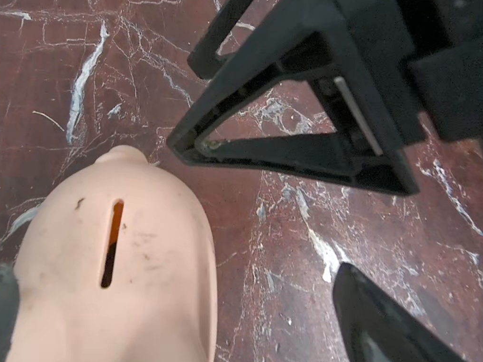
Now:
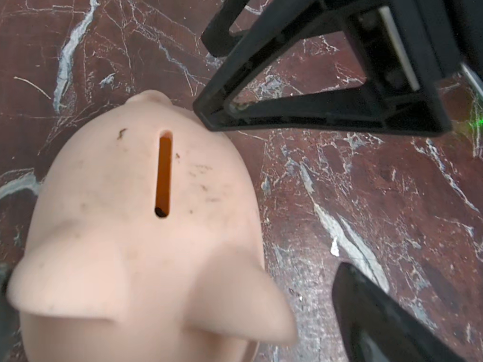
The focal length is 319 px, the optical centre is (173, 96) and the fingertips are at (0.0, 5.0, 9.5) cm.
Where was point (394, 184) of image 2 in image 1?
[394, 208]
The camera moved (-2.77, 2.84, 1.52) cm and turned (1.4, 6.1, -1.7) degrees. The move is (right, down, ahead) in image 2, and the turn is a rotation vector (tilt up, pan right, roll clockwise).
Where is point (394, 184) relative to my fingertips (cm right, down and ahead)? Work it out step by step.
In image 1: (394, 208)
Lens distortion: small
Without the rotation = (394, 208) rotated by (-1.4, -6.1, 1.7) degrees = (345, 215)
Parallax in x = 345 - 394 = -49 px
Pixels from centre = 345 - 173 = 172 px
Depth = (focal length * move right - pixels from centre * move ahead) / parallax = (319 * (-2.77) - 172 * 1.52) / (-49) = (-883.63 - 261.44) / (-49) = -1145.07 / (-49) = 23.4 cm
Right of the camera ≈ 16.2 cm
Down from the camera ≈ 6.0 cm
From the fingertips = (right, down, depth) - fingertips = (16.2, 6.0, 23.4) - (0.0, 5.0, 9.5) = (16.2, 1.0, 13.9) cm
Between the fingers? no
